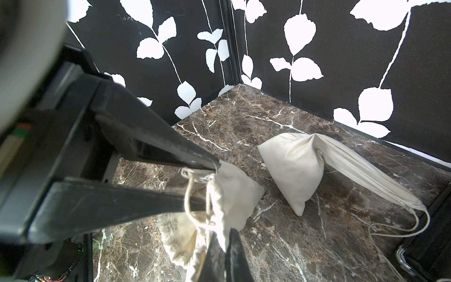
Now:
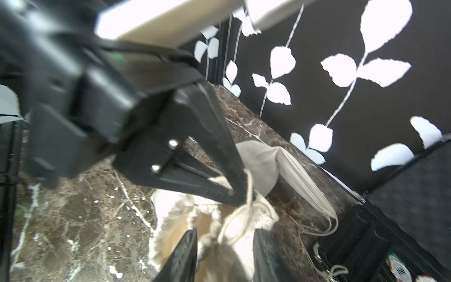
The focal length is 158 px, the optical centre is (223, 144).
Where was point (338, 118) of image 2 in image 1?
[394, 72]
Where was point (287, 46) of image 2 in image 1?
[300, 12]
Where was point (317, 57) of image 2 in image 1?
[343, 8]
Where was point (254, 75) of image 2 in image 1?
[271, 60]
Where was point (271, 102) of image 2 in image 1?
[299, 82]
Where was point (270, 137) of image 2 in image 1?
[306, 122]
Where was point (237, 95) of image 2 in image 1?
[259, 88]
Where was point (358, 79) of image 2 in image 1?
[414, 9]
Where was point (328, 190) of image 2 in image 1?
[405, 169]
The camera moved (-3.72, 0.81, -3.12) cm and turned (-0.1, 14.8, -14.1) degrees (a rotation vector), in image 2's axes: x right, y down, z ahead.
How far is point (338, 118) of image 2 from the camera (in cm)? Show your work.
Match in image 1: (394, 72)
Lens distortion: small
With the camera's turn undone = (394, 72) rotated by (0.1, -14.8, 14.1) degrees = (333, 117)
Parallax in x = 333 - 338 = -5 px, too small to triangulate
Estimated depth: about 45.7 cm
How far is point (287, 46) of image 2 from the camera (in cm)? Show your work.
Match in image 1: (300, 12)
Lens distortion: small, but non-square pixels can throw off triangulation
Estimated depth: about 50.2 cm
